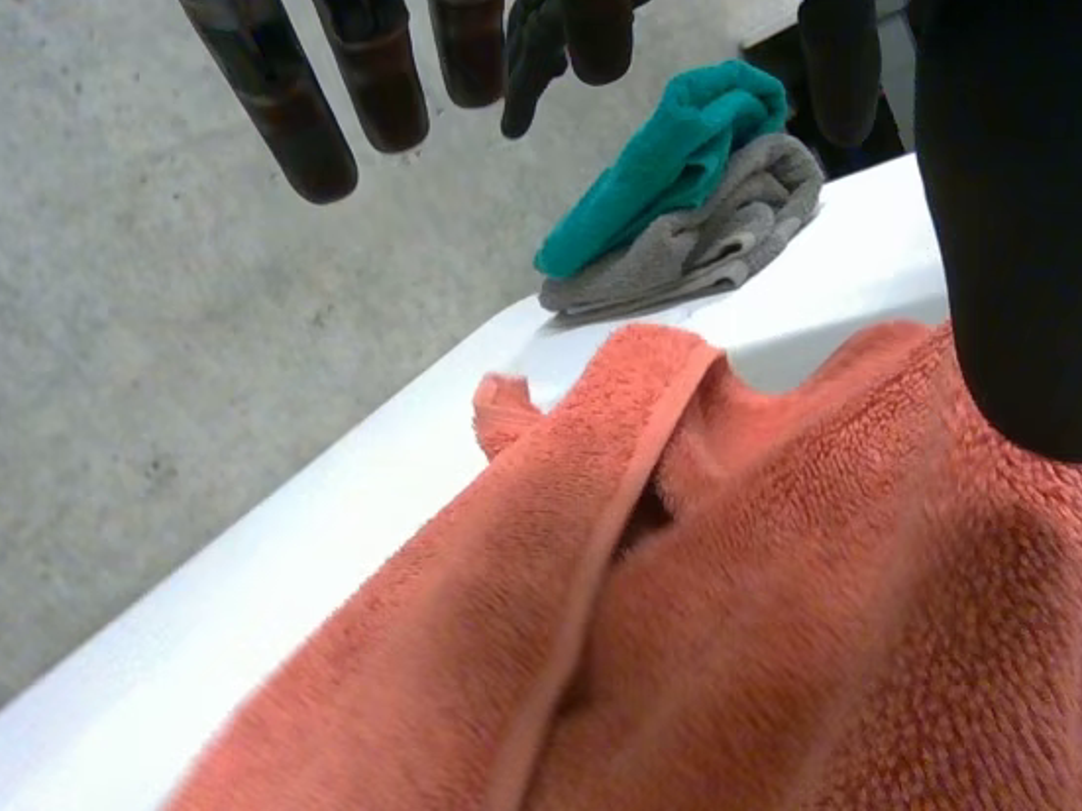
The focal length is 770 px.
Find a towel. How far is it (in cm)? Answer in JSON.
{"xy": [721, 105], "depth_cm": 53.1}
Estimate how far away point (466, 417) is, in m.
0.59
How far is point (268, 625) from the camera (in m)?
0.41
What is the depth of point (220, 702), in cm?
35.2
